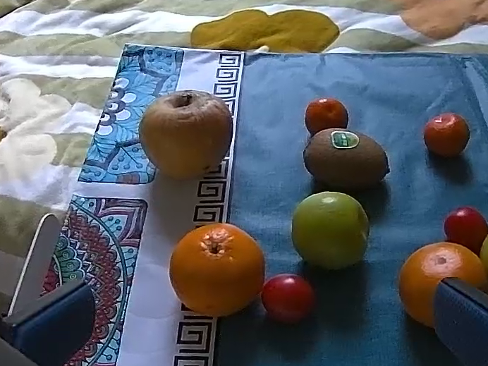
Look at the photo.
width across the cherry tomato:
0.04m
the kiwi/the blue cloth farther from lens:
the blue cloth
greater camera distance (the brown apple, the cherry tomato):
the brown apple
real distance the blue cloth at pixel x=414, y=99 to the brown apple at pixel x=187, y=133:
0.23m
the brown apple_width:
0.07m
